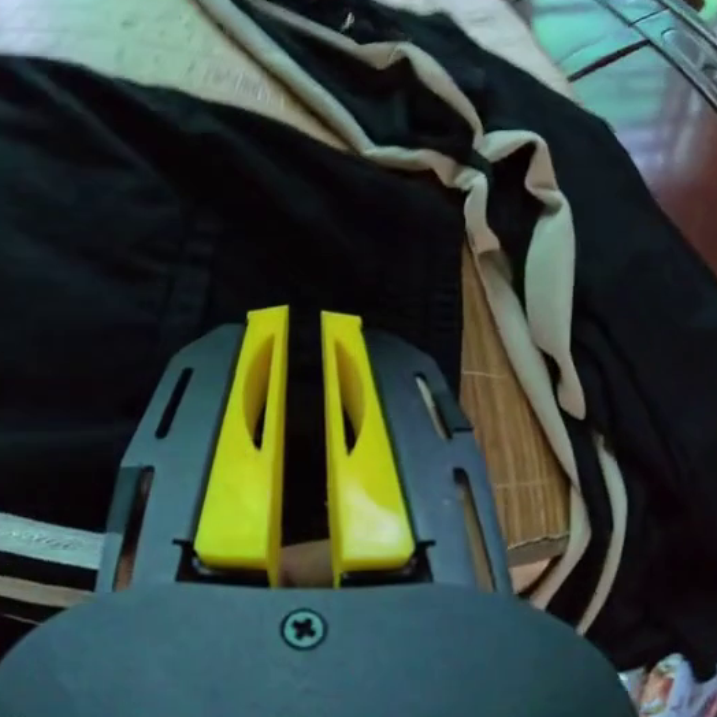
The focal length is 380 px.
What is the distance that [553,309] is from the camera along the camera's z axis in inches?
11.23

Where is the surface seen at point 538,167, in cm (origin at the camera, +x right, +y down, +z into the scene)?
(17.1, -17.3, 31.0)

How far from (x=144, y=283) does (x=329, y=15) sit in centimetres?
51.1

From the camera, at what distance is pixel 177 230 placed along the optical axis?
193mm

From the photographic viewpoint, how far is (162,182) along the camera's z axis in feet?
0.65

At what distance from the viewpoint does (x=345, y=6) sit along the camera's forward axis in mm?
433

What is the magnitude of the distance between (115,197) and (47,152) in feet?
0.23

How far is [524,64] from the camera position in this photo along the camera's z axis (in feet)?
2.02

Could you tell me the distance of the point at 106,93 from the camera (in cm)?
18.3

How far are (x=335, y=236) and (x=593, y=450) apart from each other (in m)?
0.26

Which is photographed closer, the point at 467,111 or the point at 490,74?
the point at 467,111

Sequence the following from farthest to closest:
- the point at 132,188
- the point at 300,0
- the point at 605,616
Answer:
1. the point at 300,0
2. the point at 605,616
3. the point at 132,188

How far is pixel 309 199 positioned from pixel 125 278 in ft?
0.38

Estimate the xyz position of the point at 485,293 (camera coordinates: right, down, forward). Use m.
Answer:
(0.115, -0.057, 0.334)

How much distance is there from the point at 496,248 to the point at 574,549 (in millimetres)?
261

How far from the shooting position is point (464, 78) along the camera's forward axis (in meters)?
0.44

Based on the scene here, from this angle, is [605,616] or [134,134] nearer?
[134,134]

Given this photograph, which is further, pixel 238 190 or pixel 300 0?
pixel 300 0

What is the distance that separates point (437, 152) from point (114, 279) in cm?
30.6

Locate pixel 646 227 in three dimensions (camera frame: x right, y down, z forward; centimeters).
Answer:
(39.9, -17.0, 42.6)

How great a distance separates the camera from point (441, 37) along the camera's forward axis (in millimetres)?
543

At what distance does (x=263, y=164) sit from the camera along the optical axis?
0.21 metres

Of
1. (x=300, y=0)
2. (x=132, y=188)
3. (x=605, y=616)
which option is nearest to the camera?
(x=132, y=188)
